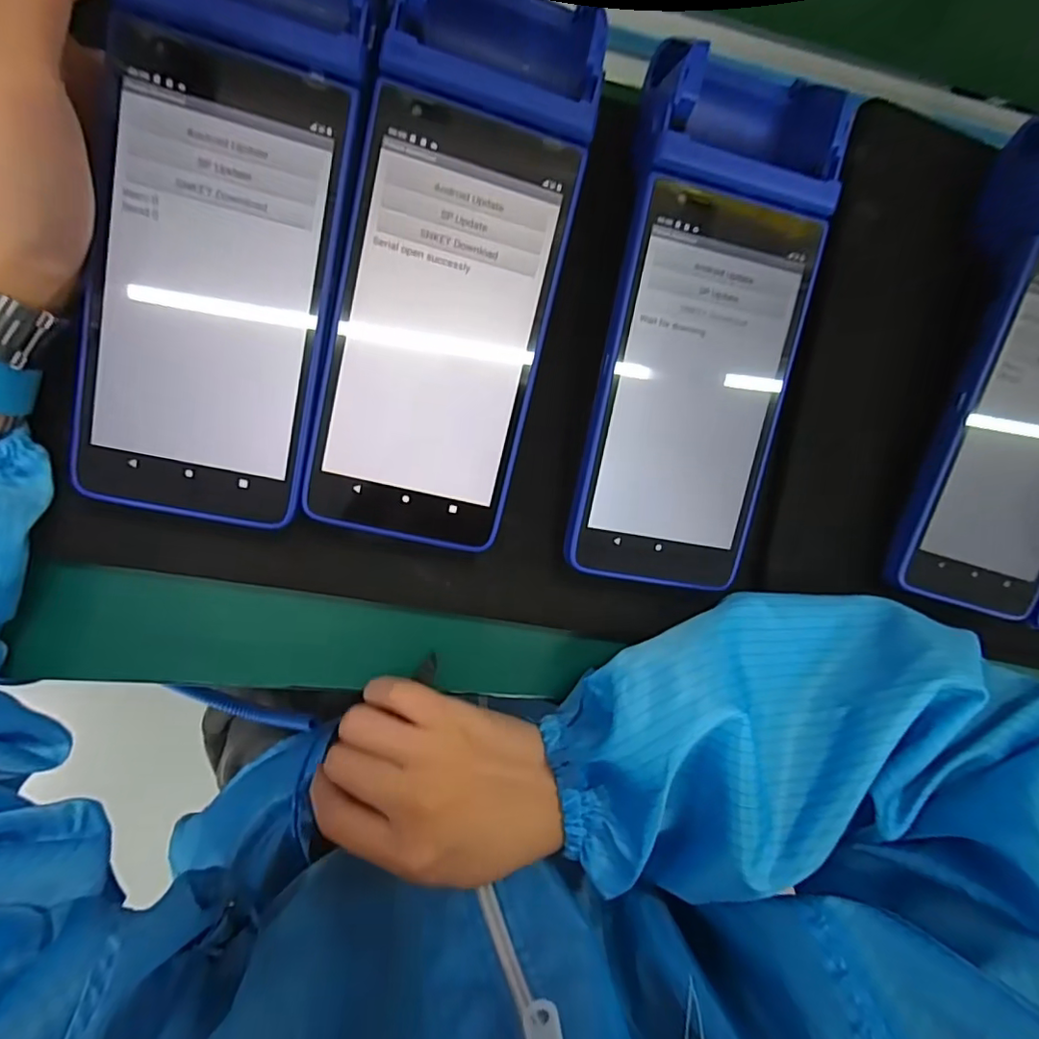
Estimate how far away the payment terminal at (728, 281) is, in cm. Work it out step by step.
Edge pixels: (756, 69), (652, 584)
True size ~ 22.0 cm
Size in pixels = sqrt((756 - 652)**2 + (584 - 69)**2) = 525 px
Focal length ~ 560 px
Depth = focal length * true size / size in pixels = 560 * 22.0 / 525 = 23.5 cm
